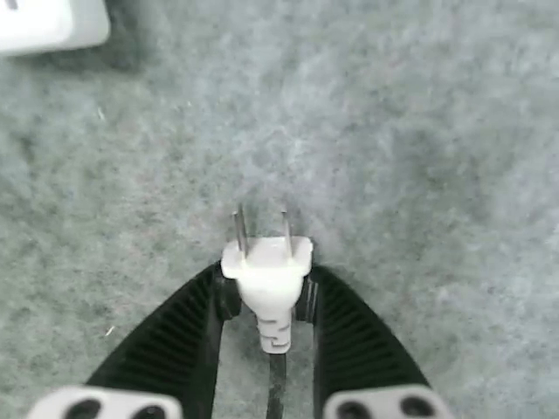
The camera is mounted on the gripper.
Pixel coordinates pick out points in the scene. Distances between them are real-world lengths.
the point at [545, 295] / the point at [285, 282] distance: 3 inches.
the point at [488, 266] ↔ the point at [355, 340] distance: 2 inches.
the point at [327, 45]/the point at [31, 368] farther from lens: The point at [31, 368].
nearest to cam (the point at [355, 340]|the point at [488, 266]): The point at [355, 340].
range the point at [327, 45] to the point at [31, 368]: 5 inches.
